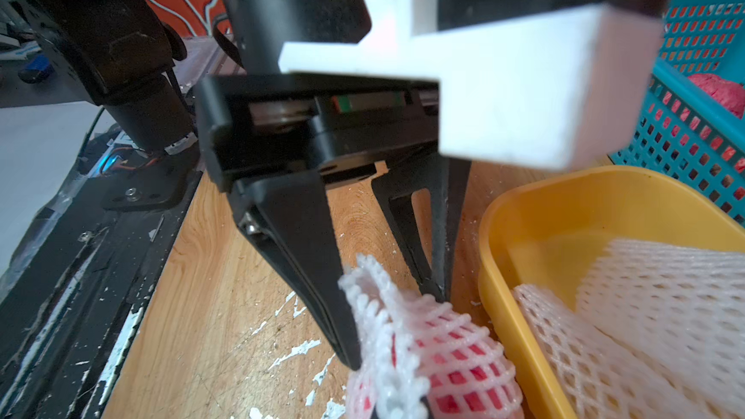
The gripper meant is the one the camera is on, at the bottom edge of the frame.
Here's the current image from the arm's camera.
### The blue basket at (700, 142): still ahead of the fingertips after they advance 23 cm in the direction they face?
No.

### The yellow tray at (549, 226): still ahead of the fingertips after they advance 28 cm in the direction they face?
No.

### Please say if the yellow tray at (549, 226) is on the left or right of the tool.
right

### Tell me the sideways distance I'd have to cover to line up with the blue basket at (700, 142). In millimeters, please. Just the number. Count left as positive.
-213

